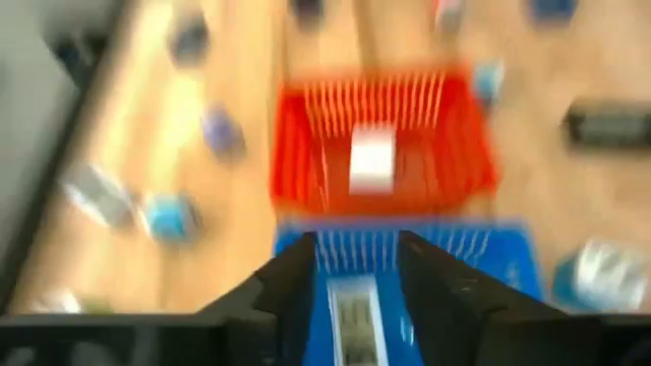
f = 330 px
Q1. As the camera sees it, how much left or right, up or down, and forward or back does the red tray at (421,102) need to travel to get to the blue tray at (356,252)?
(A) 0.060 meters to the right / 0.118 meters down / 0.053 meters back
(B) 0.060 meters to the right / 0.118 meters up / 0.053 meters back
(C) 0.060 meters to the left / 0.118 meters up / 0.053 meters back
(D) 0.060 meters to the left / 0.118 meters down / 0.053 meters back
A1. D

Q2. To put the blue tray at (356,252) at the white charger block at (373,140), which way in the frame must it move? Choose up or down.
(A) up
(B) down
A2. A

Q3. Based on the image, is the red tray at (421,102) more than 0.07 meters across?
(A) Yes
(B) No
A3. A

